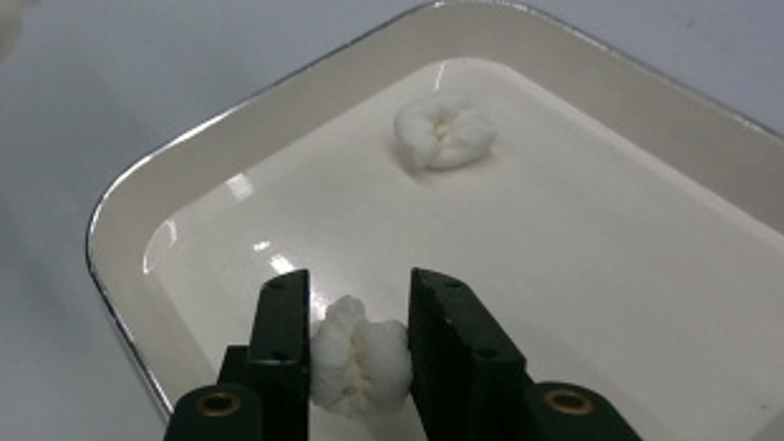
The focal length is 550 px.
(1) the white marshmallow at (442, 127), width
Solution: It's about 22mm across.
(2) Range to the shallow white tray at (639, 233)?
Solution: 137mm from the camera.
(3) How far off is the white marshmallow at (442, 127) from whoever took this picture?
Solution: Somewhere near 149mm.
